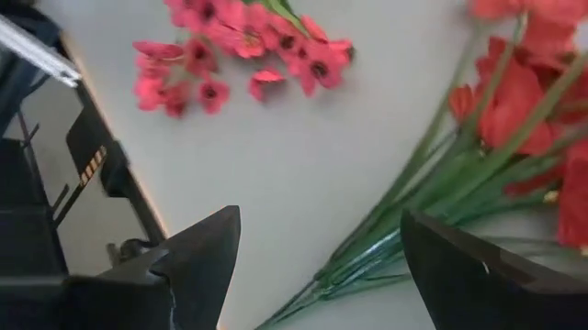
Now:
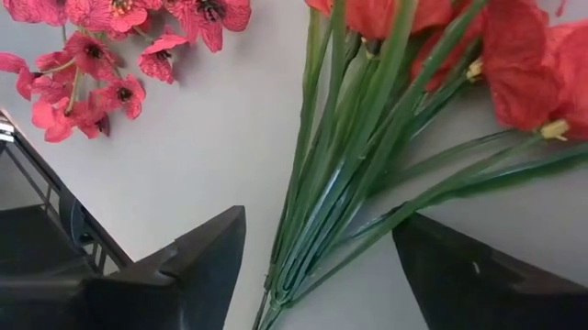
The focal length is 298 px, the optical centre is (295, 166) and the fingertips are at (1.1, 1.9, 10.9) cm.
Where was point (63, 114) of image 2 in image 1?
[157, 91]
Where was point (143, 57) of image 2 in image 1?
[252, 79]
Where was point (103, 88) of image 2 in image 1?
[194, 82]
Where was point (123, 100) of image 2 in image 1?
[207, 97]
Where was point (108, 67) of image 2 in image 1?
[204, 68]
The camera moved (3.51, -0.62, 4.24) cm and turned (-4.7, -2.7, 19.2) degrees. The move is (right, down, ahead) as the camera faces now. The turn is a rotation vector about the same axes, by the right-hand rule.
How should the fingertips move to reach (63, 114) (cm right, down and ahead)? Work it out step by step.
Match in image 1: (157, 91)
Lens distortion: small
Corrected for the turn = (157, 91) rotated by (4.7, 2.7, -19.2) degrees = (150, 114)
Disparity in x = 150 - 63 = 87 px
Pixels from centre = 150 - 295 = -145 px
Depth = (focal length · move right - pixels from centre · move ahead) / disparity = (298 · 3.51 - (-145) · 4.24) / 87 = (1045.98 - (-614.8)) / 87 = 1660.78 / 87 = 19.1 cm
Right of the camera ≈ -15.1 cm
Down from the camera ≈ -3.4 cm
Offset = (right, down, depth) - fingertips = (-15.1, -3.4, 19.1) - (1.1, 1.9, 10.9) = (-16.2, -5.3, 8.2) cm
Would closing now pinch that exact spot? no
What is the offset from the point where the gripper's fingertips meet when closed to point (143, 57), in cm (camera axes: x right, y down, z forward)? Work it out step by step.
Match in image 1: (252, 79)
Lens distortion: small
Corrected for the turn = (252, 79) rotated by (4.7, 2.7, -19.2) degrees = (234, 70)
Disparity in x = 234 - 143 = 91 px
Pixels from centre = 234 - 295 = -61 px
Depth = (focal length · move right - pixels from centre · move ahead) / disparity = (298 · 3.51 - (-61) · 4.24) / 91 = (1045.98 - (-258.64)) / 91 = 1304.62 / 91 = 14.3 cm
Right of the camera = (x - centre x) · depth / focal length = (143 - 295) · 14.3 / 298 = -7.3 cm
Down from the camera = (y - centre y) · depth / focal length = (57 - 166) · 14.3 / 298 = -5.2 cm
Offset = (right, down, depth) - fingertips = (-7.3, -5.2, 14.3) - (1.1, 1.9, 10.9) = (-8.4, -7.1, 3.4) cm
Would closing now pinch that exact spot? no
